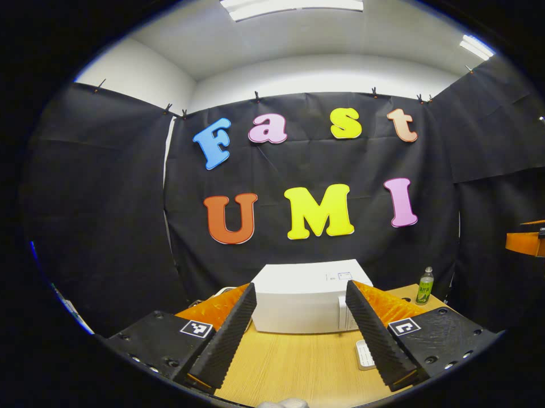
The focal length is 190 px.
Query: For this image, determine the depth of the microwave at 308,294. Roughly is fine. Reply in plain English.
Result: From the viewpoint of this photo, the microwave at 308,294 is 448 millimetres away.
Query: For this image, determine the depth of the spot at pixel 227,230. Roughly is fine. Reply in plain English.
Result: From the viewpoint of this photo, the spot at pixel 227,230 is 923 millimetres away.
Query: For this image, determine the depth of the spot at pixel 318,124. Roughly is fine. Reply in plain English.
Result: From the viewpoint of this photo, the spot at pixel 318,124 is 891 millimetres away.
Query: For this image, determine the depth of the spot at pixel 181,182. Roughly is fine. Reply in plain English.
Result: From the viewpoint of this photo, the spot at pixel 181,182 is 976 millimetres away.
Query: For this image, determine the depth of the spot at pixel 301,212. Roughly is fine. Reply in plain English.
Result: From the viewpoint of this photo, the spot at pixel 301,212 is 882 millimetres away.
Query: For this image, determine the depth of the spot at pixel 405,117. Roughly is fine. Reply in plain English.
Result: From the viewpoint of this photo, the spot at pixel 405,117 is 778 millimetres away.
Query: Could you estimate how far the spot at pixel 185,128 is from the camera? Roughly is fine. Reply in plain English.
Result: Along the camera's viewing axis, the spot at pixel 185,128 is 1027 millimetres out.
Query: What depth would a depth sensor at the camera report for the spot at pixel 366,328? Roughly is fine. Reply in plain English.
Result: Measured from the camera, the spot at pixel 366,328 is 71 millimetres away.
